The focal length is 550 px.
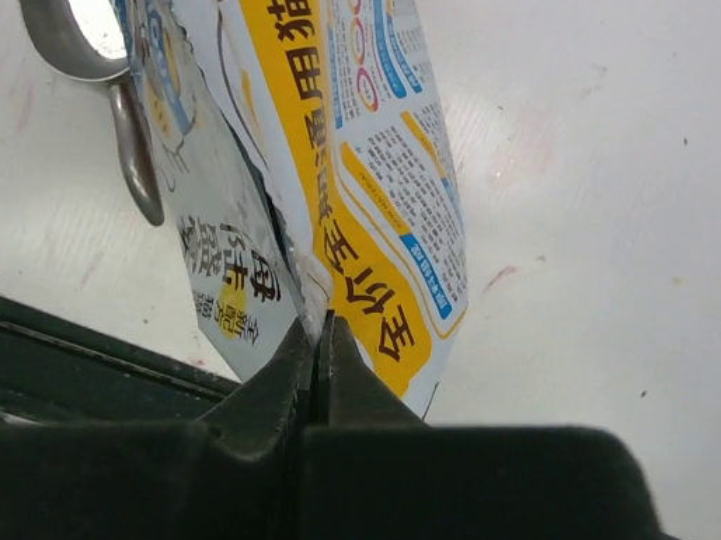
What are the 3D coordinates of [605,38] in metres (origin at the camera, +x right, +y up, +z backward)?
(0.181, 0.171, -0.404)

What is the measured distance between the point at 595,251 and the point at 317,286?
1.187ft

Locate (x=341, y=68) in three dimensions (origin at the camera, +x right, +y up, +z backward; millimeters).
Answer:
(-7, 71, -191)

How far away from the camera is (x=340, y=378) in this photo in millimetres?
101

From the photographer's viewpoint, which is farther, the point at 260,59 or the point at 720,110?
the point at 720,110

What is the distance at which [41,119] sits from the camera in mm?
373

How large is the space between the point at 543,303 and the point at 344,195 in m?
0.308

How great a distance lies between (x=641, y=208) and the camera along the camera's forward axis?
436 millimetres

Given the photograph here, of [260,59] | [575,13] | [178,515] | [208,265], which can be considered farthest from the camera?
[575,13]

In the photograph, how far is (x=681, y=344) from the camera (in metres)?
0.466

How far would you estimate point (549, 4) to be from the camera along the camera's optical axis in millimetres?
394

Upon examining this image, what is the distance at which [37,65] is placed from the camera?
365mm

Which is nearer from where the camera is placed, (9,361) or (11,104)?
(11,104)

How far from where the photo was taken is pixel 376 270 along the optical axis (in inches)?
7.29

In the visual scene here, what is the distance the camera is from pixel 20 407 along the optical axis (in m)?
0.416

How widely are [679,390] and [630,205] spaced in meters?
0.170

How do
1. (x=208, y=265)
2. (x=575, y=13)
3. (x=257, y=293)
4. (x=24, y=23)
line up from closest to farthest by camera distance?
(x=257, y=293)
(x=208, y=265)
(x=24, y=23)
(x=575, y=13)

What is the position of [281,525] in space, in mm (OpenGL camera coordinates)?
(-8, -27, -58)

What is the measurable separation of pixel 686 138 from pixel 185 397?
1.442ft

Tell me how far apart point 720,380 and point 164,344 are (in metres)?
0.464

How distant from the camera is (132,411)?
428mm

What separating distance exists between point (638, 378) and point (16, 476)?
511mm

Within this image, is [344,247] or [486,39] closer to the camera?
[344,247]
